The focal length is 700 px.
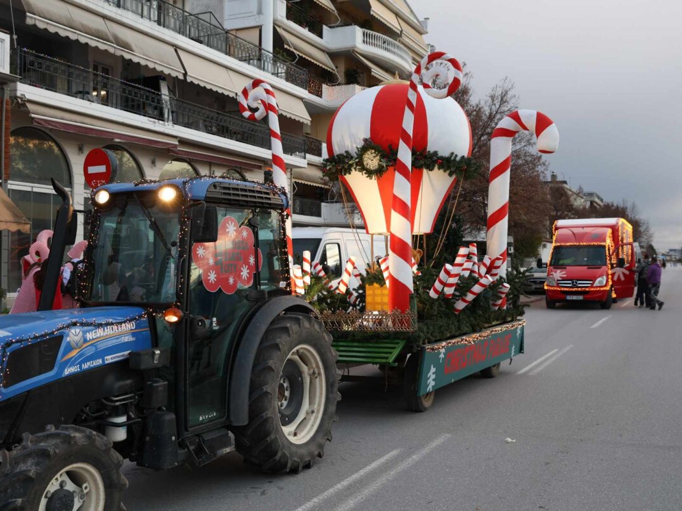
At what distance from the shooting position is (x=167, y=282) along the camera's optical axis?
4.62 metres

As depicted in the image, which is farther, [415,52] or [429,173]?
[415,52]

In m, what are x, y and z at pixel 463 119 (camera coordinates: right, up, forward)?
(1.97, 2.19, 11.27)

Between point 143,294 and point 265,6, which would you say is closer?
point 143,294

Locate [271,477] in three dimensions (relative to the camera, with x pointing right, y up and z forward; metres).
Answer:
(-0.55, -1.75, 5.53)

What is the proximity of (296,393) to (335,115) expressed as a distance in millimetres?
6605

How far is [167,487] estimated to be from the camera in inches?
209

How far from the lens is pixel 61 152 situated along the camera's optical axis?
18.4 meters

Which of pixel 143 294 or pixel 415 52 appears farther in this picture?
pixel 415 52

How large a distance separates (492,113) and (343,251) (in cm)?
1901

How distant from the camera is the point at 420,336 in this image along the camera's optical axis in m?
7.44

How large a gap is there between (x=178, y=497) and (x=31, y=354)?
1.89 m

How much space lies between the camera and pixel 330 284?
8617 mm

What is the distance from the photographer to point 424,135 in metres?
10.5

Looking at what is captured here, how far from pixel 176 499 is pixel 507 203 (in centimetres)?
711

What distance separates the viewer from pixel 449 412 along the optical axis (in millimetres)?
8008

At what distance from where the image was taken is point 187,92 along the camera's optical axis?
25.0 m

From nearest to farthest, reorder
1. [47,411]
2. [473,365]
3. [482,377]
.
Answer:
[47,411] → [473,365] → [482,377]

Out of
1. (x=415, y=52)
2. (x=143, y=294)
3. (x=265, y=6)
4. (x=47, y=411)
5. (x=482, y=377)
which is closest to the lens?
(x=47, y=411)

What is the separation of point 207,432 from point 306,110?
1092 inches

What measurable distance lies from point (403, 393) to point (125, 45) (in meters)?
15.2

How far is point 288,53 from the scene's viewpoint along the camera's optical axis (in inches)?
1247

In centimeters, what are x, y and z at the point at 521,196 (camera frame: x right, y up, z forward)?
(801, 262, 3116)
